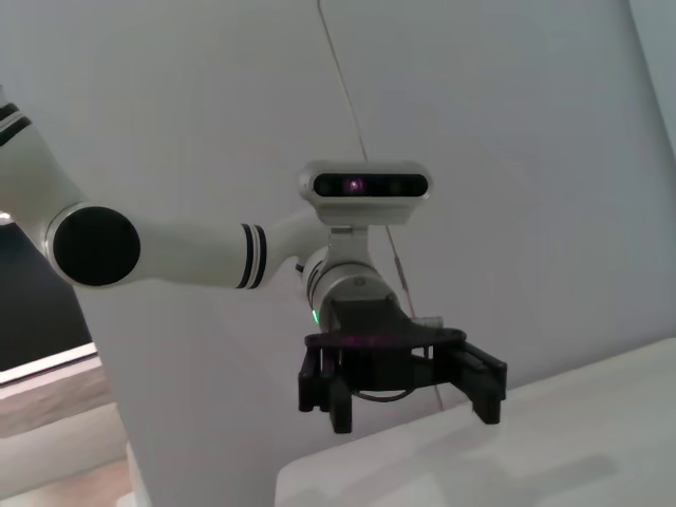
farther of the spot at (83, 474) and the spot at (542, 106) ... the spot at (83, 474)
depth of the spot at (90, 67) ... 78.0 centimetres
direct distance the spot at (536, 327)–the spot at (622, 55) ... 36.8 centimetres
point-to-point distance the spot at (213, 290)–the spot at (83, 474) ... 283.2 centimetres
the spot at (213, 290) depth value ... 81.2 centimetres
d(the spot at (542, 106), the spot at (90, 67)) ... 56.4 centimetres
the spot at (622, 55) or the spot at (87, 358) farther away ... the spot at (87, 358)
